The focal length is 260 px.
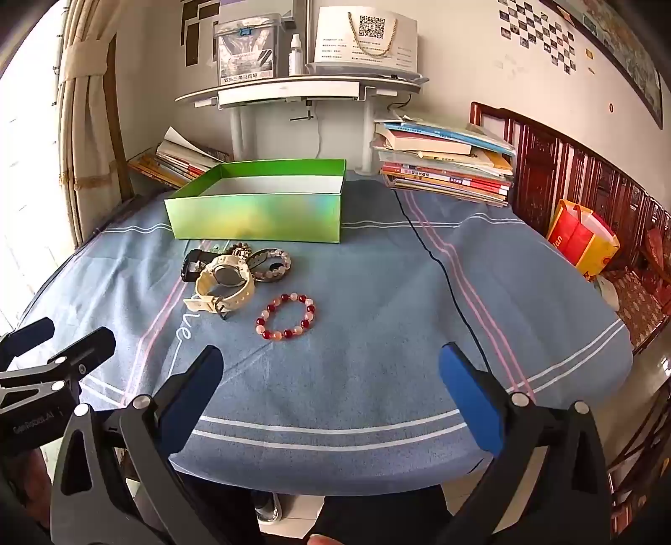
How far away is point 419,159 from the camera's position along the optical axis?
0.461m

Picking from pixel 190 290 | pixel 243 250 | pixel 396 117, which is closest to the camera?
pixel 190 290

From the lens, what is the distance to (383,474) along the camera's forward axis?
0.132 m

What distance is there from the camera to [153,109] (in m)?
0.530

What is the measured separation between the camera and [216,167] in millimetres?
472

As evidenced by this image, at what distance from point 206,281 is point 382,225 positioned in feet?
0.905

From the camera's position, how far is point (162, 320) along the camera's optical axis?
0.235 meters

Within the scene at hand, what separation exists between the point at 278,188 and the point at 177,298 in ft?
1.047

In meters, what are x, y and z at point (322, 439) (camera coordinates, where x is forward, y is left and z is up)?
(0.154, 0.007, -0.117)

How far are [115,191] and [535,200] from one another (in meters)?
1.304

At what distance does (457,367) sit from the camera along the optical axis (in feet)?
0.287

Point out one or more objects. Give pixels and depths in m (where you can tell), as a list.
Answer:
- open green box (256, 218): 0.341 m
- red-yellow bag (581, 239)
- black watch (193, 262): 0.275 m
- white watch (224, 283): 0.277 m
- pale bead bracelet (273, 264)
- white shelf stand (302, 90): 0.350 m

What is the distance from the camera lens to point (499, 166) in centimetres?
44.6

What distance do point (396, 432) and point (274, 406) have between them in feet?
0.305

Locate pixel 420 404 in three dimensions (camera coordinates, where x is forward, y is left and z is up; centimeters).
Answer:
(17.4, -6.9, -10.2)

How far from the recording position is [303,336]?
0.231 meters

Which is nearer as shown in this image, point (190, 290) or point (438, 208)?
point (190, 290)

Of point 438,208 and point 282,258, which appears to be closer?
point 282,258
